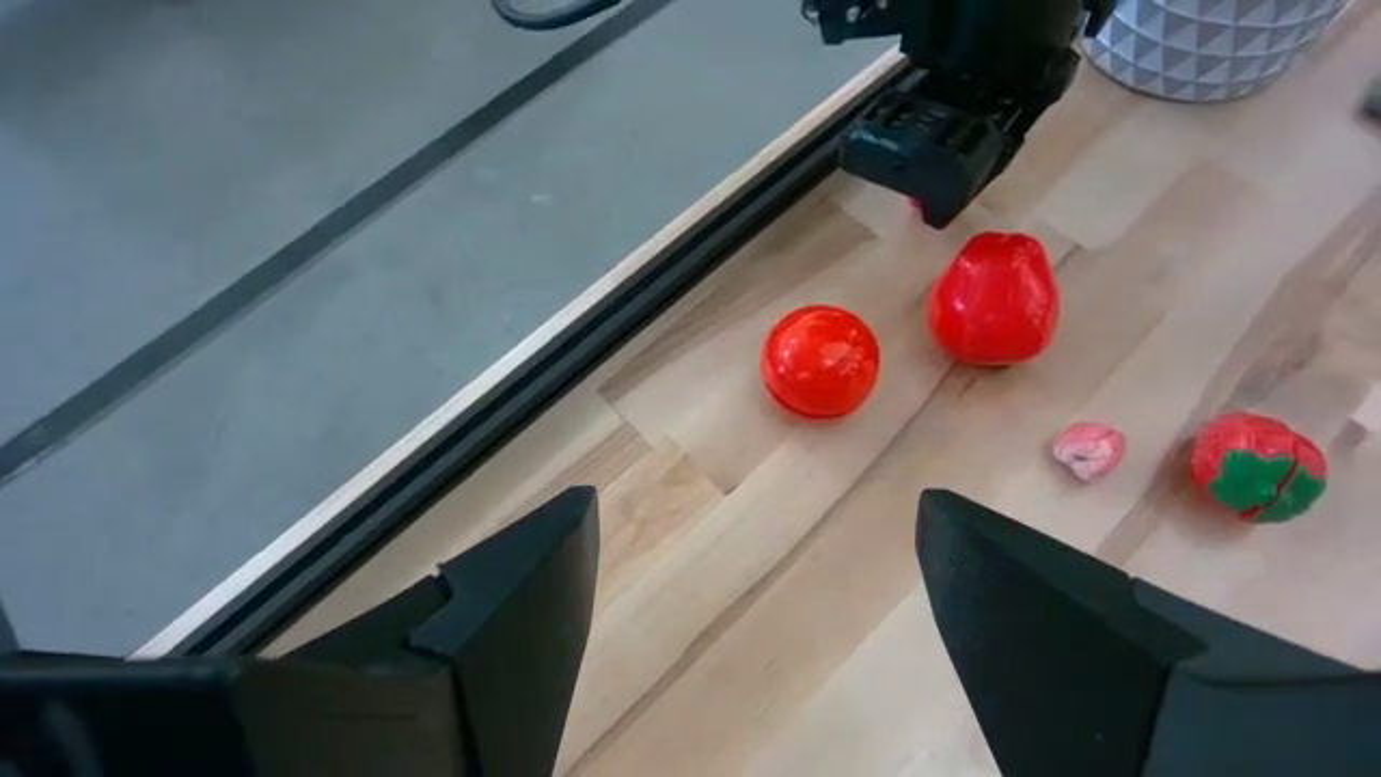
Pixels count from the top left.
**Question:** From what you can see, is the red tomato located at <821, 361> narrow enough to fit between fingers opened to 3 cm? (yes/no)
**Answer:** No

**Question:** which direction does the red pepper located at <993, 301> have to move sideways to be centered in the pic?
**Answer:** Left

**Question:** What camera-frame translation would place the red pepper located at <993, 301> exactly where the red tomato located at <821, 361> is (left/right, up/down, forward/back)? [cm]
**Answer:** Left 7.6 cm, then down 2.7 cm, then forward 0.4 cm

